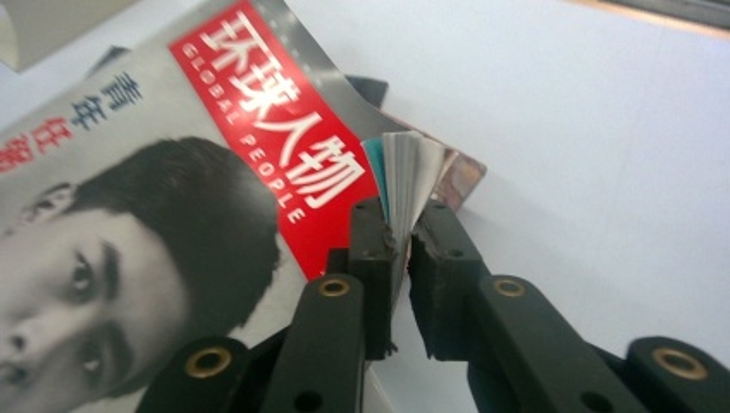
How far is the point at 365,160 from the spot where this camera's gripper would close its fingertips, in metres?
0.057

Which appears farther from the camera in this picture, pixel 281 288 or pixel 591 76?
pixel 591 76

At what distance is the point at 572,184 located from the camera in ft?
0.625

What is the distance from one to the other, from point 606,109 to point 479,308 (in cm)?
20.4

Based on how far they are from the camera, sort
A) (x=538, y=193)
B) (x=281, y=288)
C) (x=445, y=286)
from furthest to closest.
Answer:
(x=538, y=193) → (x=281, y=288) → (x=445, y=286)

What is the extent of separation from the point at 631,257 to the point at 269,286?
6.29 inches

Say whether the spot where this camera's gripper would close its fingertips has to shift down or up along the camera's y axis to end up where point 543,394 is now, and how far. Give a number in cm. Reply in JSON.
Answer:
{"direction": "down", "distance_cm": 1.8}

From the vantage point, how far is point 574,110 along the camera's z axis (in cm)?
21.6

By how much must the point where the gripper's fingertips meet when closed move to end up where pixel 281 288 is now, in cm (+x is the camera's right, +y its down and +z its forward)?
(-4.0, 2.5, 2.9)

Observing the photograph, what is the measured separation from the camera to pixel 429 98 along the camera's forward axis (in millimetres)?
230

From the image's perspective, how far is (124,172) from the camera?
0.563 feet

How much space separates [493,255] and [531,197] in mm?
40

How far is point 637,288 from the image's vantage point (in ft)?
0.530

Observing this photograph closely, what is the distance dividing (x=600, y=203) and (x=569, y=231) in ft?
0.078

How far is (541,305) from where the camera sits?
0.215ft

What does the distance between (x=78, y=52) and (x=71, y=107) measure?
0.145 m

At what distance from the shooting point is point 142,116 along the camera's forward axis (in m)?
0.180

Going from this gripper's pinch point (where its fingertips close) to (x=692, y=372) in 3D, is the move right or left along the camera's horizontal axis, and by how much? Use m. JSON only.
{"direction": "right", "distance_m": 0.038}

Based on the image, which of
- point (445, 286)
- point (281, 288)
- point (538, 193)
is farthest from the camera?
point (538, 193)

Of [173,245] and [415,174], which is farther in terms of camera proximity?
[173,245]

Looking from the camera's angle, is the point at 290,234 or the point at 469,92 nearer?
the point at 290,234

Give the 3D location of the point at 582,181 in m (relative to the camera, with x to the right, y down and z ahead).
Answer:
(0.112, -0.012, 0.191)

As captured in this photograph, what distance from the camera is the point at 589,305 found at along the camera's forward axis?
16.0 cm

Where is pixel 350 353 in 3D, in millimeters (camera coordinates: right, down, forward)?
(-2, 22, 54)

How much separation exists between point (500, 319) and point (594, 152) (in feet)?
0.584

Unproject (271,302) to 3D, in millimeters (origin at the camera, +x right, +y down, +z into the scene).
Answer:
(-35, 36, 139)

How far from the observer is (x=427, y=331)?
0.080 metres
